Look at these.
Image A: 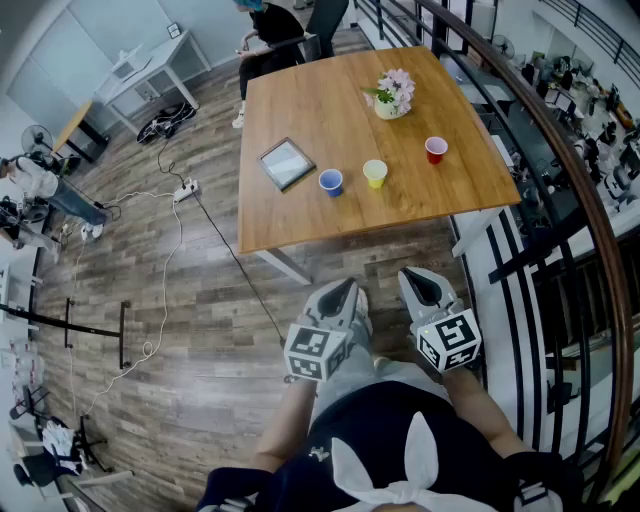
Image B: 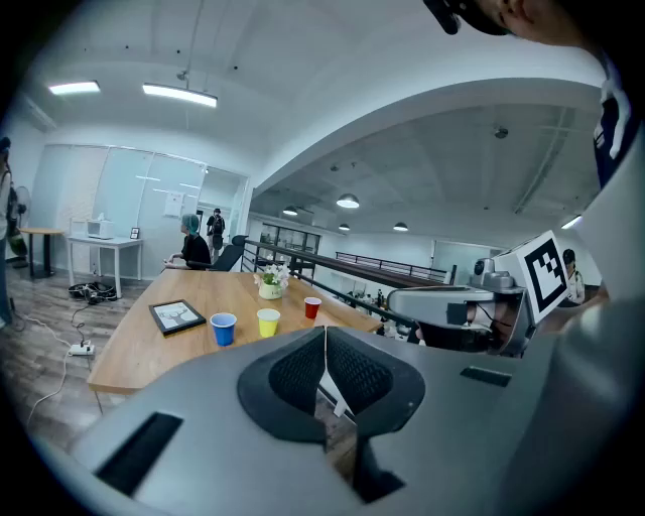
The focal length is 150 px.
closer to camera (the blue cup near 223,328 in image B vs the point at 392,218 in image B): The blue cup near 223,328 in image B
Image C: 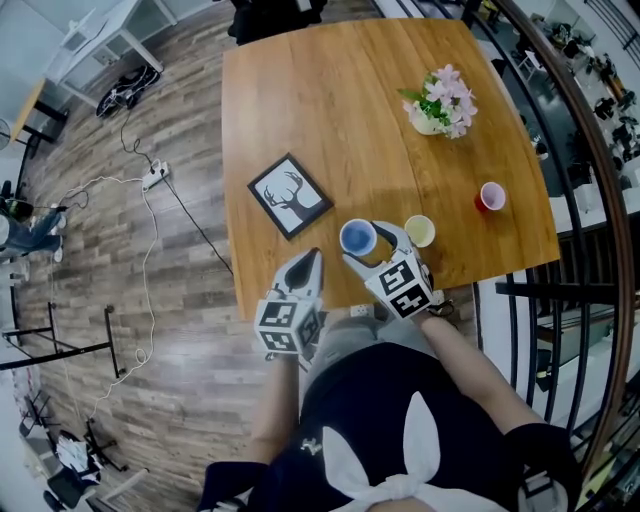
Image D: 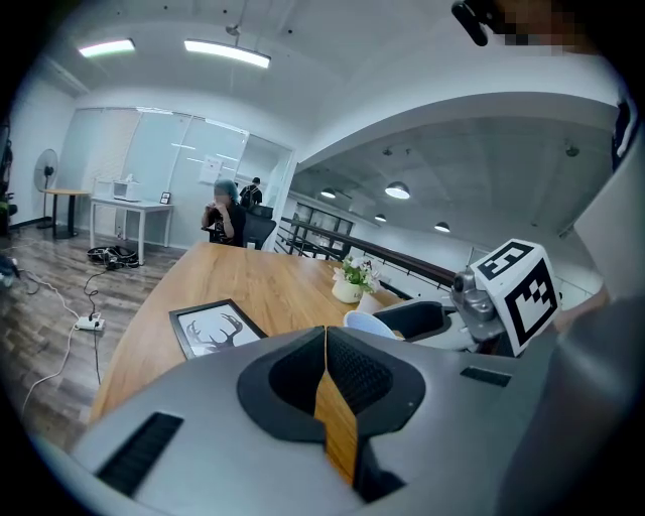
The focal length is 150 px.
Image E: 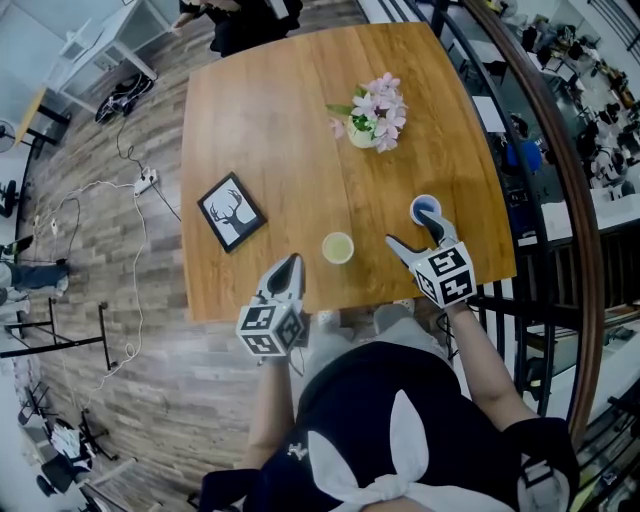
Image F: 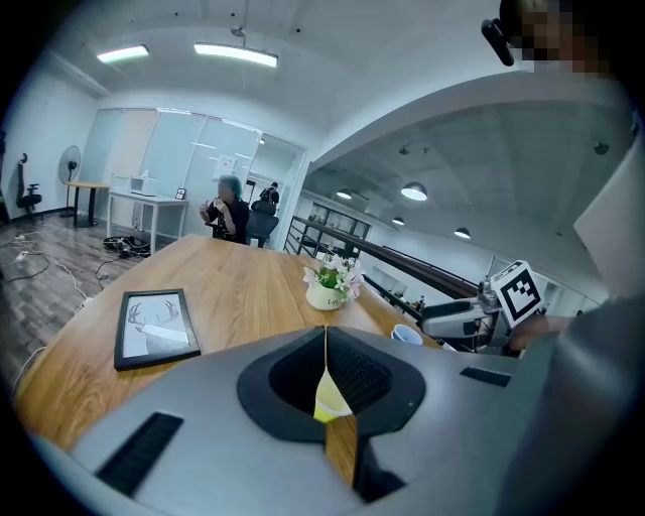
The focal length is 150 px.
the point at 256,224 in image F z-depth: 1.58 meters
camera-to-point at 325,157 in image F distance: 2.46 meters
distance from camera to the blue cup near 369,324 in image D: 0.18 meters
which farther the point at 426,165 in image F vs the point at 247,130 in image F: The point at 426,165 in image F
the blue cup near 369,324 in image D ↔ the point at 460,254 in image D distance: 5.88 meters
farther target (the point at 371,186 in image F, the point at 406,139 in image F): The point at 371,186 in image F
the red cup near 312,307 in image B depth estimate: 0.64 meters
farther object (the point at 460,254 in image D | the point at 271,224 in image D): The point at 460,254 in image D
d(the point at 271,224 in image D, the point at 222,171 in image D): 1.72 meters
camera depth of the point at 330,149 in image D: 2.03 meters
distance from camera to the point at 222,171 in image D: 2.26 meters
